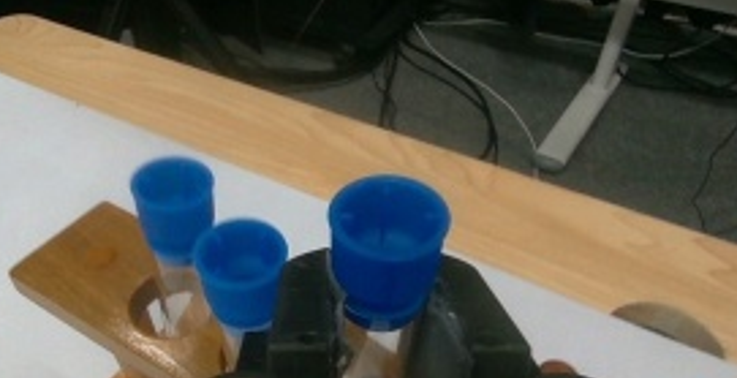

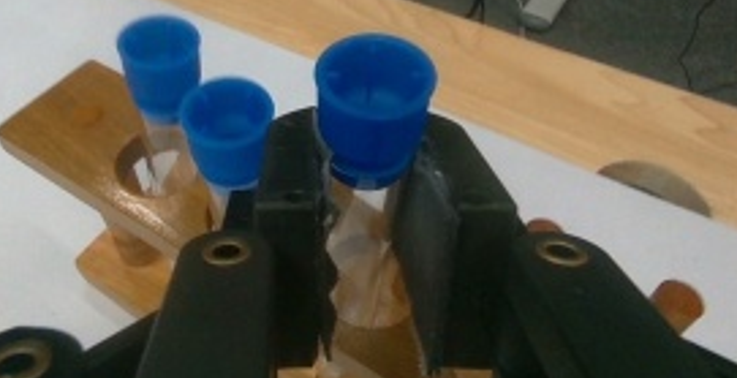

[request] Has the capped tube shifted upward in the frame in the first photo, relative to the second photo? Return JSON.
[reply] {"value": "no"}
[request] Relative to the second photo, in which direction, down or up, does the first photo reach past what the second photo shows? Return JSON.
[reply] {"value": "up"}
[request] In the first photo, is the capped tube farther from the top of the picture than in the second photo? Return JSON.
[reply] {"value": "yes"}
